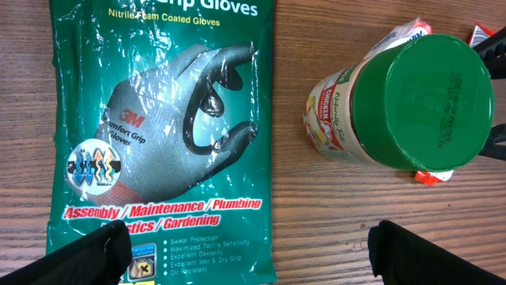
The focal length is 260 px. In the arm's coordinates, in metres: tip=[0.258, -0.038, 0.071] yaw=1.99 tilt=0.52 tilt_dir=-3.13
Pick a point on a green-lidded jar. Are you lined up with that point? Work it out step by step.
Green-lidded jar: at (399, 112)
Going straight down, the gripper lands at: (226, 197)
Gap right in the picture ≈ 0.070 m
Gap up in the picture ≈ 0.049 m
Picture right, in the arm's axes = (cos(yaw), sin(yaw)) = (cos(1.99), sin(1.99)) = (-0.407, 0.913)
Picture up, in the arm's axes = (-sin(yaw), cos(yaw)) = (-0.913, -0.407)
Move = gap right × picture right + gap up × picture up = 0.070 × (-0.407, 0.913) + 0.049 × (-0.913, -0.407) = (-0.073, 0.044) m
New position = tip + move = (0.258, -0.038) + (-0.073, 0.044) = (0.185, 0.006) m
Length of the move = √((-0.073)² + 0.044²) = 0.085 m
Lined up (within 0.02 m)? 0.085 ≥ 0.02, so no
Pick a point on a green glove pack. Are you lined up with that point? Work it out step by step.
Green glove pack: at (162, 63)
Going straight down, the gripper lands at: (226, 197)
Gap right in the picture ≈ -0.040 m
Gap up in the picture ≈ 0.082 m
Picture right, in the arm's axes = (cos(yaw), sin(yaw)) = (cos(1.99), sin(1.99)) = (-0.407, 0.913)
Picture up, in the arm's axes = (-sin(yaw), cos(yaw)) = (-0.913, -0.407)
Move = gap right × picture right + gap up × picture up = -0.040 × (-0.407, 0.913) + 0.082 × (-0.913, -0.407) = (-0.059, -0.070) m
New position = tip + move = (0.258, -0.038) + (-0.059, -0.070) = (0.199, -0.108) m
Length of the move = √((-0.059)² + (-0.070)²) = 0.092 m
Lined up (within 0.02 m)? 0.092 ≥ 0.02, so no
